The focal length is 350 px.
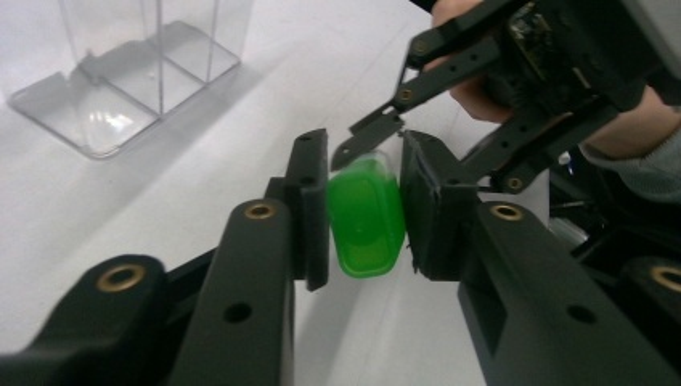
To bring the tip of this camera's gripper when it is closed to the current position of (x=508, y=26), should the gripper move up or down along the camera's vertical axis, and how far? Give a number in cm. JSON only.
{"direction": "up", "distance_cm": 6.8}

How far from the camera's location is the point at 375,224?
0.10 meters

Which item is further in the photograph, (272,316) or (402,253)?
(402,253)

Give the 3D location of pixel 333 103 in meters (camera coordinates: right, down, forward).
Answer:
(-0.006, -0.069, 0.271)

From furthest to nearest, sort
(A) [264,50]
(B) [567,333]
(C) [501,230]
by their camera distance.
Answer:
(A) [264,50] → (C) [501,230] → (B) [567,333]

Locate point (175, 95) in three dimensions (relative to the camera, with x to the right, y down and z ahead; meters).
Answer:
(-0.102, -0.060, 0.215)

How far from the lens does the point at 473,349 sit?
0.644 feet

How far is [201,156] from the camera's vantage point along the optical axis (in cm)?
20.0

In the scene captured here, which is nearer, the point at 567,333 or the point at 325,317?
the point at 567,333

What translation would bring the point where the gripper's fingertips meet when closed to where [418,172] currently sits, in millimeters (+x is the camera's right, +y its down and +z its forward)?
(17, -1, -11)

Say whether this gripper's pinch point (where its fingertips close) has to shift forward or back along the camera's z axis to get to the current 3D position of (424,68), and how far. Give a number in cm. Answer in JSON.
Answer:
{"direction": "forward", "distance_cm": 6.0}

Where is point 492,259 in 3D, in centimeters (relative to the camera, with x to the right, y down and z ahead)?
(3.0, 1.3, 7.0)

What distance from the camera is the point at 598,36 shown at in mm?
130

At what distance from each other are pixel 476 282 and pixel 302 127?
0.19m

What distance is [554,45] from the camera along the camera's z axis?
148mm

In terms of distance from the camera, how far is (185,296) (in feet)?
0.23

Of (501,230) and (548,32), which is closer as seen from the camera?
(501,230)

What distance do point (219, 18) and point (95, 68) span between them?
7.9 cm

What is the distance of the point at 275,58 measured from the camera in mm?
275

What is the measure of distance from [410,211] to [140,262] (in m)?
0.07

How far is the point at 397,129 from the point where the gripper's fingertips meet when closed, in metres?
0.06

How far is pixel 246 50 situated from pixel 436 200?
0.23 meters

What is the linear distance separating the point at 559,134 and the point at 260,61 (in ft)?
0.68

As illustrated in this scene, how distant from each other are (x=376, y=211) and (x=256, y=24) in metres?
0.26

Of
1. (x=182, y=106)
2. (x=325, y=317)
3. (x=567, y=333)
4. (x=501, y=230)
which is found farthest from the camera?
(x=182, y=106)

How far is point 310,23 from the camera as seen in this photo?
323 mm

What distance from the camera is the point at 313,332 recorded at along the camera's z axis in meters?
0.17
